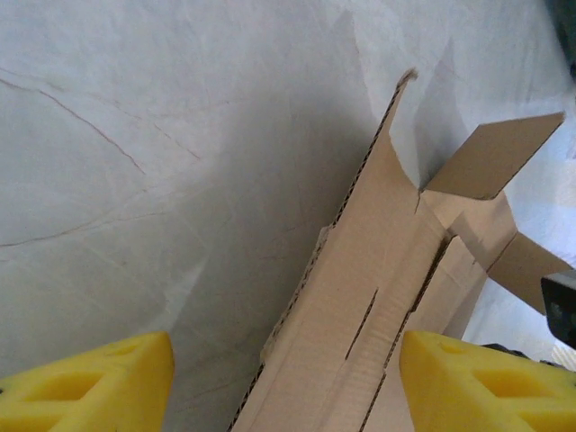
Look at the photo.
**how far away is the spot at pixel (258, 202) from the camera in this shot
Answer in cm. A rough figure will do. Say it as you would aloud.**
twelve centimetres

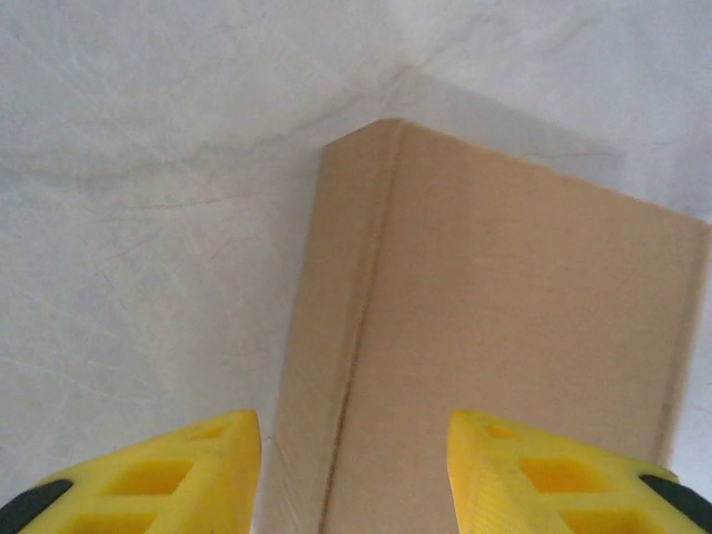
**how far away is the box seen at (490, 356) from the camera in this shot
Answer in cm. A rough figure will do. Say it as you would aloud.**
fourteen centimetres

